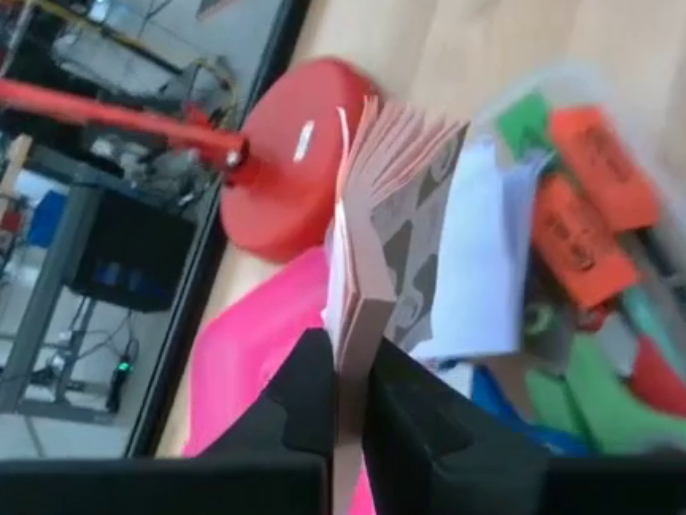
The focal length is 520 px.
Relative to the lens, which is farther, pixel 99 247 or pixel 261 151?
pixel 99 247

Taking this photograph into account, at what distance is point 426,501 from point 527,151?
16.9 cm

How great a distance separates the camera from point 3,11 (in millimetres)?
2245

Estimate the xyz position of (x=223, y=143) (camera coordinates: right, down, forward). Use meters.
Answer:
(-0.074, -0.070, 0.313)

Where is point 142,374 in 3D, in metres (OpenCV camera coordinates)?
(-0.978, 0.567, 2.413)

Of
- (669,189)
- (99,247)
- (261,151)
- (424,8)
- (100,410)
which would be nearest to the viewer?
(669,189)

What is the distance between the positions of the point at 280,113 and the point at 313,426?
0.33 meters

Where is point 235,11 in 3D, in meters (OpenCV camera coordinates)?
(-0.662, -1.504, 3.116)

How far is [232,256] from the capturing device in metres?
0.41

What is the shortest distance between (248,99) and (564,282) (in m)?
0.33

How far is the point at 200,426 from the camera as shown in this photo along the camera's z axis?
0.997ft

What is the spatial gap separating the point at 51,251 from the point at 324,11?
2.20 m

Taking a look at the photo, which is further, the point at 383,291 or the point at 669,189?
the point at 669,189

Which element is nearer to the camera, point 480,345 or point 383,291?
point 383,291

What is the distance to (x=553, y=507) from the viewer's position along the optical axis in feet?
0.12

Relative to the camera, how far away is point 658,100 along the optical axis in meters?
0.21

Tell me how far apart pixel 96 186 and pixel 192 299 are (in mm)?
2025

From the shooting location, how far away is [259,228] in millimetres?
339

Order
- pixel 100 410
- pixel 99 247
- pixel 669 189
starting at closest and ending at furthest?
1. pixel 669 189
2. pixel 99 247
3. pixel 100 410

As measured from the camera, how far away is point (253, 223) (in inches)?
13.59

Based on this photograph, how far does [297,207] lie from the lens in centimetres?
31.6

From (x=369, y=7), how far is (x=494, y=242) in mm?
269

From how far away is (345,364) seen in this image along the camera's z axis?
8.7 cm
